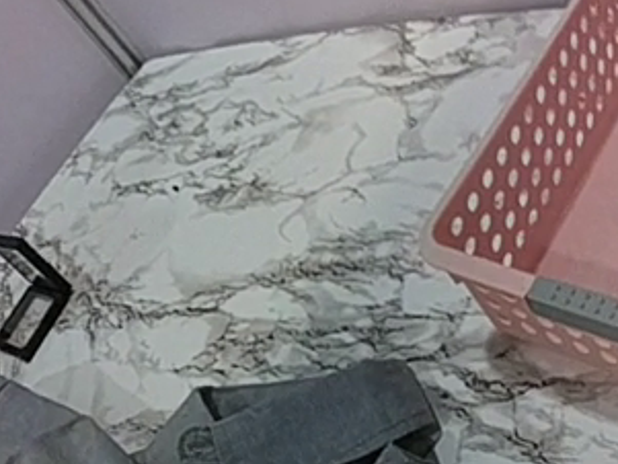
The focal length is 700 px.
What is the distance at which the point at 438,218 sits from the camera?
308 mm

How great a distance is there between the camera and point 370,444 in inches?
12.22

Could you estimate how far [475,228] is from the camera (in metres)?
0.325

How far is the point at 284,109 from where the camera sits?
614 mm

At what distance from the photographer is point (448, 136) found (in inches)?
18.65

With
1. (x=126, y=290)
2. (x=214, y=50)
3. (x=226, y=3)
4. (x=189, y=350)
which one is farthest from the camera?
(x=214, y=50)

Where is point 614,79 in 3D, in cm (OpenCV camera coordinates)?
(18.3, -9.2, 38.6)

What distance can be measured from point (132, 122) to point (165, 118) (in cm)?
6.2

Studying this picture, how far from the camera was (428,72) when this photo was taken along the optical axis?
1.755 ft

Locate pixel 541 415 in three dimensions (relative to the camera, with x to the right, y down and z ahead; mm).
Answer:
(109, 86, 310)

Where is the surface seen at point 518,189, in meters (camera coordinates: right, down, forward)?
(0.105, -0.021, 0.343)

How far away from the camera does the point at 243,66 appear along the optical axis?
28.16 inches

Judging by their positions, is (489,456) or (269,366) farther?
(269,366)

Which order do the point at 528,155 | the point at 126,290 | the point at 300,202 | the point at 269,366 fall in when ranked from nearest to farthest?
1. the point at 528,155
2. the point at 269,366
3. the point at 300,202
4. the point at 126,290

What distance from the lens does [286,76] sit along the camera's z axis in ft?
2.130

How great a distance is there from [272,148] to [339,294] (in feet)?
0.626

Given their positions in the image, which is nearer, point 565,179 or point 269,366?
point 565,179

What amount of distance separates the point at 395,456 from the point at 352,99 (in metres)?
0.338

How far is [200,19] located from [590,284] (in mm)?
573

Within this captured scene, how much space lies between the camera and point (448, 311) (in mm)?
379

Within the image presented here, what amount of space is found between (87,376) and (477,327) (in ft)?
1.013

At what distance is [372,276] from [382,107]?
0.167 m

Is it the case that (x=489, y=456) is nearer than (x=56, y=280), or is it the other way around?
(x=489, y=456)
